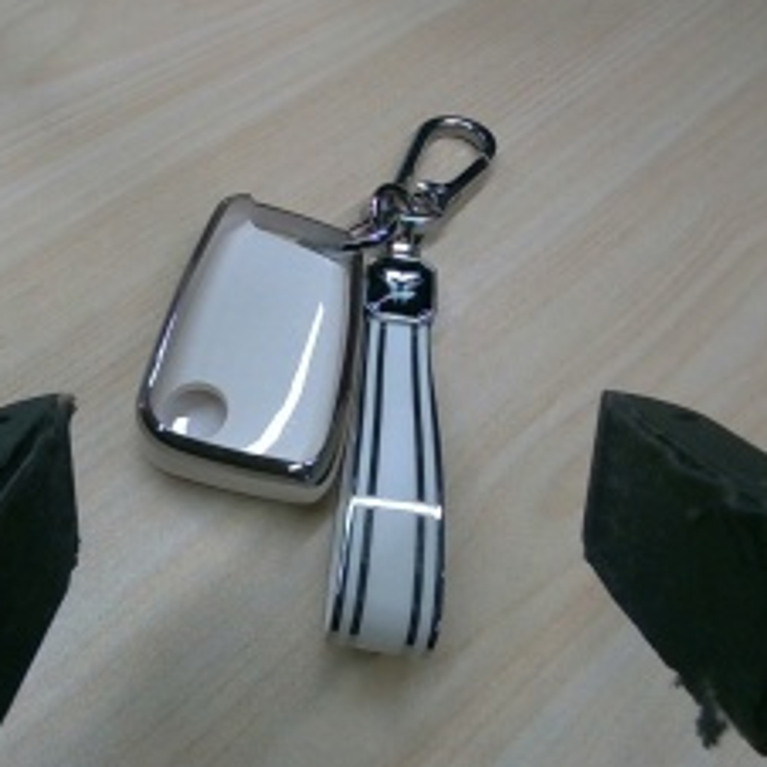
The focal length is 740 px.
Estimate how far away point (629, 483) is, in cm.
8.7
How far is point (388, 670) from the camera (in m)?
0.132
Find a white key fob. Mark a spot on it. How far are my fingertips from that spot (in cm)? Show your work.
Where the fingertips would meet: at (337, 432), depth ≈ 11.4 cm
White key fob: at (242, 405), depth ≈ 14.6 cm
Ahead = object depth - fingertip depth = 14.6 - 11.4 = 3.2 cm
Right of the fingertips ≈ -1.6 cm
Down from the fingertips ≈ -0.3 cm
Straight-line distance = √(ahead² + right² + down²) = √(3.2² + (-1.6)² + (-0.3)²) = 3.6 cm
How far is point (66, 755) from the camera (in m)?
0.123
